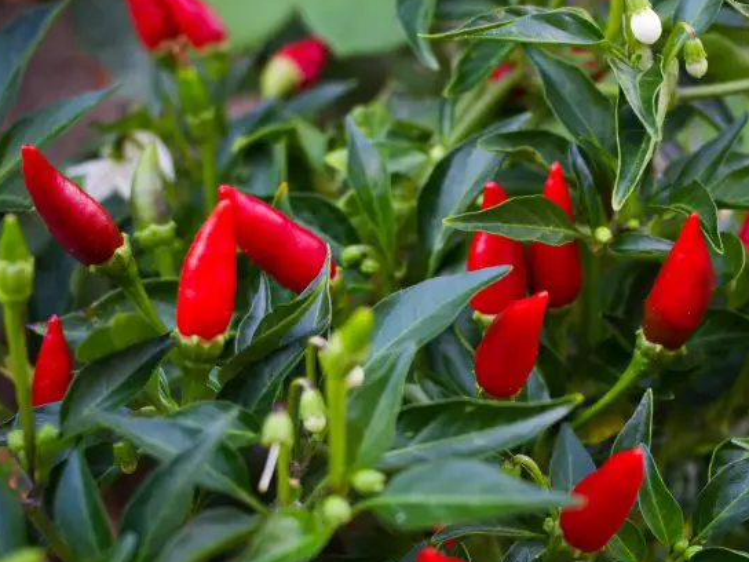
Which is nearest the camera out of the pointed red pepper near column 556, row 258 and the white flower near column 120, row 167?
1: the pointed red pepper
2: the white flower
1
What's the distance from my viewpoint to the point at column 587, row 525?
1: 31.2 cm
2: 21.7 cm
3: 15.1 cm
4: 44.9 cm
1
For this image, determine the depth of the point at column 117, row 42.
1: 56.0 cm
2: 27.1 cm
3: 115.7 cm
4: 13.1 cm
1
